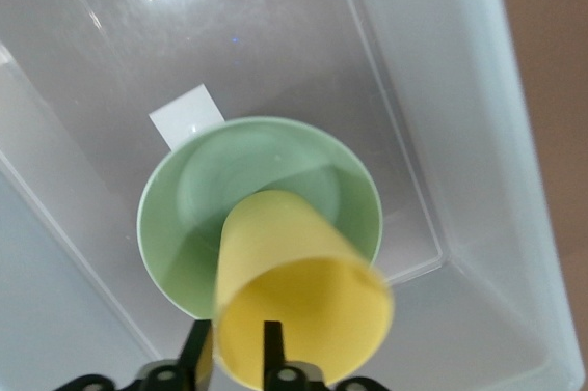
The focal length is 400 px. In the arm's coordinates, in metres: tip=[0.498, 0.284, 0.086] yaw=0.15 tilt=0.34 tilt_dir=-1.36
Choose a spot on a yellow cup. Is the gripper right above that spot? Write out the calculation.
Yellow cup: at (291, 271)
Where the gripper would land: (237, 344)
Error right in the picture ≈ 0.028 m
Error up in the picture ≈ -0.005 m, after correcting for the viewing angle (in raw pixels, the point is above the landing spot)
Picture right, in the arm's axes = (cos(yaw), sin(yaw)) = (cos(0.15), sin(0.15)) = (0.989, 0.149)
Picture up, in the arm's axes = (-sin(yaw), cos(yaw)) = (-0.149, 0.989)
Move = error right · picture right + error up · picture up = 0.028 · (0.989, 0.149) + (-0.005) · (-0.149, 0.989) = (0.028, -0.001) m
Target = tip + move = (0.498, 0.284) + (0.028, -0.001) = (0.526, 0.283) m
Length of the move = √(0.028² + (-0.001)²) = 0.028 m
Lined up (within 0.02 m)? 0.028 ≥ 0.02, so no
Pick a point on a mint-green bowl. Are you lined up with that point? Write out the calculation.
Mint-green bowl: at (242, 157)
Where the gripper would land: (237, 344)
Error right in the picture ≈ 0.002 m
Error up in the picture ≈ 0.049 m
Picture right, in the arm's axes = (cos(yaw), sin(yaw)) = (cos(0.15), sin(0.15)) = (0.989, 0.149)
Picture up, in the arm's axes = (-sin(yaw), cos(yaw)) = (-0.149, 0.989)
Move = error right · picture right + error up · picture up = 0.002 · (0.989, 0.149) + 0.049 · (-0.149, 0.989) = (-0.005, 0.049) m
Target = tip + move = (0.498, 0.284) + (-0.005, 0.049) = (0.493, 0.333) m
Length of the move = √((-0.005)² + 0.049²) = 0.049 m
Lined up (within 0.02 m)? 0.049 ≥ 0.02, so no
